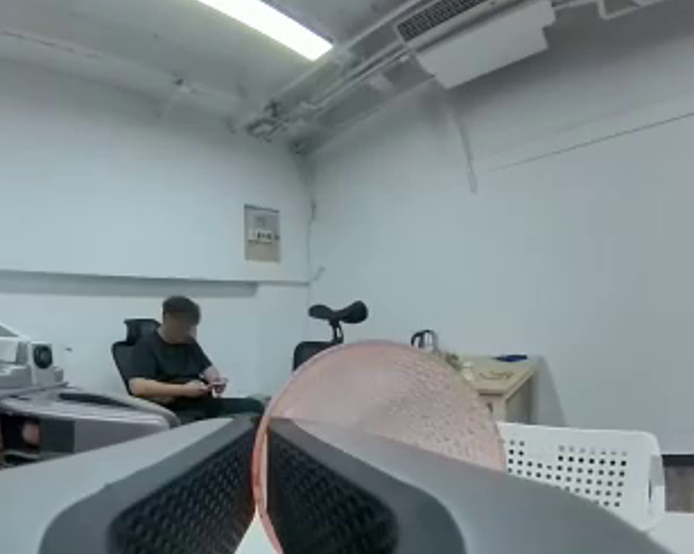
Compute the depth of the person at (168, 349) in camera coordinates. Round it. -> 186 centimeters.
Which is the far one, the point at (267, 120) or the point at (351, 335)? -> The point at (351, 335).
Compute the depth of the point at (215, 118) in camera coordinates. Round it. -> 290 centimeters.
Please determine whether the point at (568, 245) is closer to the camera than the point at (93, 170). -> No.
Determine the distance from the person at (168, 349) to the point at (267, 120). Round it. -> 230 centimeters.
What's the distance to the point at (98, 168) from the camera position? Round it. -> 202 centimeters.
